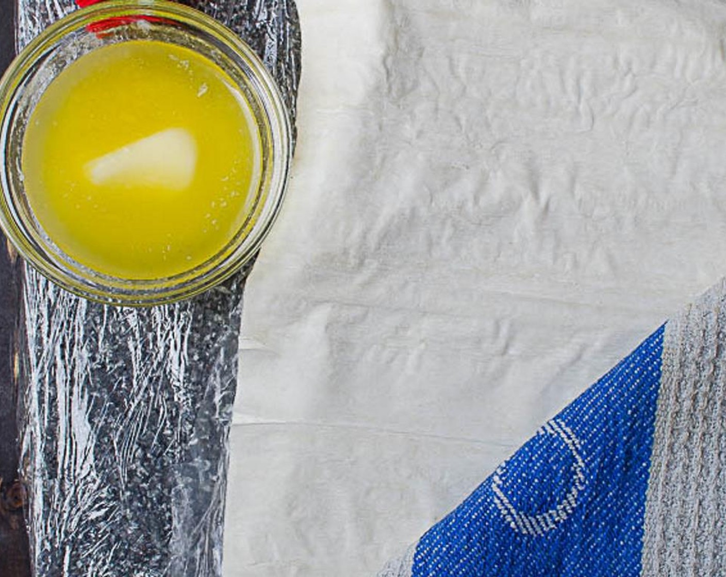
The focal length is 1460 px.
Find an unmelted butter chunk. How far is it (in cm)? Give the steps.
Pixel: (149, 162)
Endpoints: (86, 173), (195, 153)
Size in pixels = √((195 − 86)² + (173 − 153)²) = 111 px
Physical size ≈ 3.9 cm
Distance from the camera = focal length × physical size / size in pixels = 1460 × 3.9 / 111 = 51.3 cm
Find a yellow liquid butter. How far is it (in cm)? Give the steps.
Pixel: (142, 160)
Endpoints: (67, 254), (215, 65)
Size in pixels = √((215 − 67)² + (254 − 65)²) = 240 px
Physical size ≈ 8.5 cm
Distance from the camera = focal length × physical size / size in pixels = 1460 × 8.5 / 240 = 51.7 cm
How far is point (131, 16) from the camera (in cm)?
51.8
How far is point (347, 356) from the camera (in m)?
0.52
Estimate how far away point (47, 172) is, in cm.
51.7
